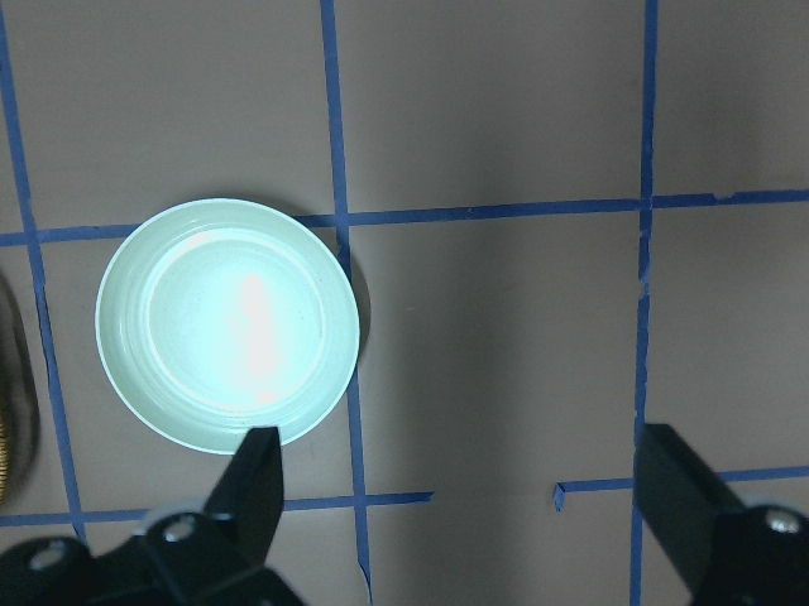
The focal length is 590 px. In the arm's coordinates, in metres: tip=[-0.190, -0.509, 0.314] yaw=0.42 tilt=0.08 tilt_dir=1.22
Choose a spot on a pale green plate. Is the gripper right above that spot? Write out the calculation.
Pale green plate: at (229, 322)
Going straight down, the gripper lands at: (417, 289)
Offset right in the image ≈ -0.148 m
Offset up in the image ≈ -0.022 m
Image right, in the arm's axes = (cos(yaw), sin(yaw)) = (cos(0.42), sin(0.42)) = (0.913, 0.408)
Image up, in the arm's axes = (-sin(yaw), cos(yaw)) = (-0.408, 0.913)
Move = offset right × image right + offset up × image up = -0.148 × (0.913, 0.408) + (-0.022) × (-0.408, 0.913) = (-0.126, -0.080) m
Goal = tip + move = (-0.190, -0.509) + (-0.126, -0.080) = (-0.316, -0.589) m
Length of the move = √((-0.126)² + (-0.080)²) = 0.149 m
Lined up (within 0.02 m)? 0.149 ≥ 0.02, so no
